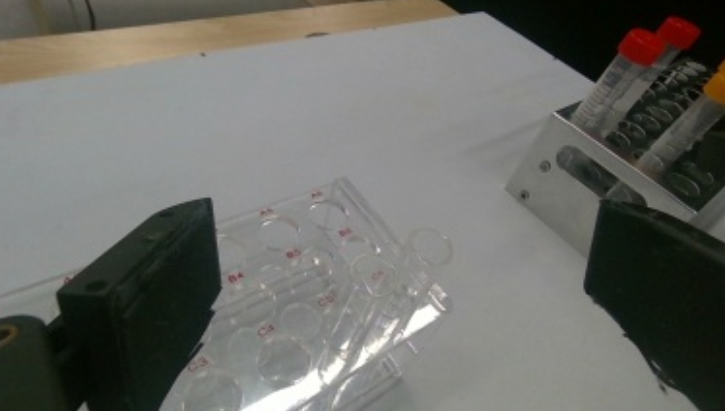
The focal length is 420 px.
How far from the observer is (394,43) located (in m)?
0.47

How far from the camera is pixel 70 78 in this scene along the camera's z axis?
31.9cm

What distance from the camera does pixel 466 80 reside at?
44.2 centimetres

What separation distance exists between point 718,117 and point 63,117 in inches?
16.43

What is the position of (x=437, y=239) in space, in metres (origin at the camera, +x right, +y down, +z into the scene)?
(0.050, 0.023, 0.284)

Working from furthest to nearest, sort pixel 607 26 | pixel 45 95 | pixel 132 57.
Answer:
pixel 607 26
pixel 132 57
pixel 45 95

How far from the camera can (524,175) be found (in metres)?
0.31

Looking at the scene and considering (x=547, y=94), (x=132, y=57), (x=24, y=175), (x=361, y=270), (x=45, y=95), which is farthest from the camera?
(x=547, y=94)

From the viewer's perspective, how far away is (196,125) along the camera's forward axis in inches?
12.29

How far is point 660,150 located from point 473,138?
141mm

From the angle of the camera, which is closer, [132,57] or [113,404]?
[113,404]

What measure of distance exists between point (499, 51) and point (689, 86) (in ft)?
0.68

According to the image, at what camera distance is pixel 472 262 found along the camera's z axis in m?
0.28

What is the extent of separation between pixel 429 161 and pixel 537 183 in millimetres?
83

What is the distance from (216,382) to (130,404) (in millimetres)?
71

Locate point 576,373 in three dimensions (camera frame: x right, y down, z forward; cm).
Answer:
(12.1, 9.5, 23.6)

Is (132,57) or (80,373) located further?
(132,57)

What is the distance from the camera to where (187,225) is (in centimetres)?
8.1

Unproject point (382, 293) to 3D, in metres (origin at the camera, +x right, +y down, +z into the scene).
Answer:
(0.008, 0.034, 0.164)

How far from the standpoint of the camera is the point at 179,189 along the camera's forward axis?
269 mm

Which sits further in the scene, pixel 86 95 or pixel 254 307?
pixel 86 95

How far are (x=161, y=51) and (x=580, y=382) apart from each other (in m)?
0.44

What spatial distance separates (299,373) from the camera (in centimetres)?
13.7
